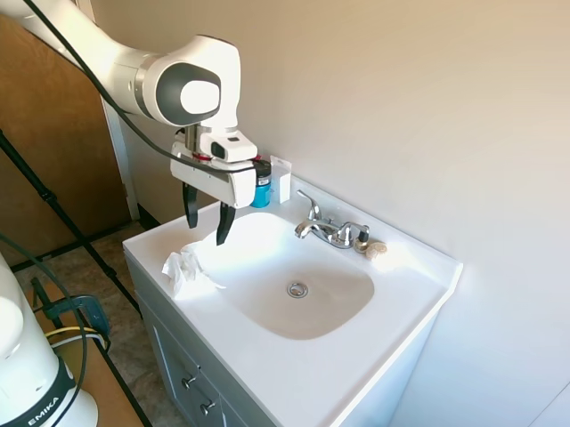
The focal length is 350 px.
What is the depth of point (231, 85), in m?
0.55
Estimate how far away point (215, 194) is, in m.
0.61
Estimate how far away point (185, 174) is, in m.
0.66
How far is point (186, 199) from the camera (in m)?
0.69
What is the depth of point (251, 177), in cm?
58.8
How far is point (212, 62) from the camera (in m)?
0.52
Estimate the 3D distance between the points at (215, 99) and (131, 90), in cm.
11.5
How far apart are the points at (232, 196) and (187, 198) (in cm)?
14.3
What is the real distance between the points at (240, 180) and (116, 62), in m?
0.24
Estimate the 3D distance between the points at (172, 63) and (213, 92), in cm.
6.6
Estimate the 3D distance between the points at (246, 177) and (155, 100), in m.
0.18
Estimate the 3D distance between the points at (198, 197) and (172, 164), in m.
0.08
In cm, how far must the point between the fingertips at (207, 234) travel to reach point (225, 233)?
5.6
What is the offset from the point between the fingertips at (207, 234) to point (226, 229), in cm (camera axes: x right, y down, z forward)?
4.5, -1.2, -4.1
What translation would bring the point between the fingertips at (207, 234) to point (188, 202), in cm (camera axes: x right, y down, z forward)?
-3.6, -6.3, -0.4
